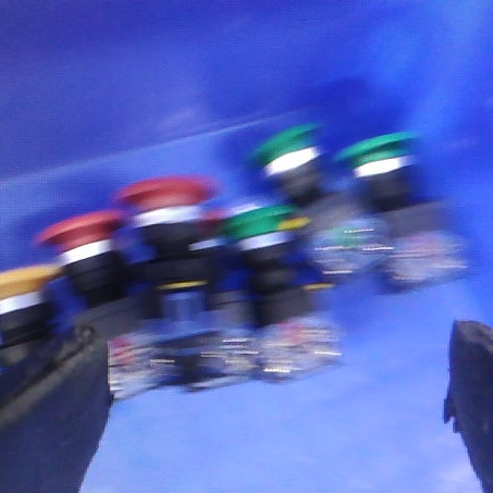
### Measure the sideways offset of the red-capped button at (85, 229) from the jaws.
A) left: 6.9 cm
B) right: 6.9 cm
A

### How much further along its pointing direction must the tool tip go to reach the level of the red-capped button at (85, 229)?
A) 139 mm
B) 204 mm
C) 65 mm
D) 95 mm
D

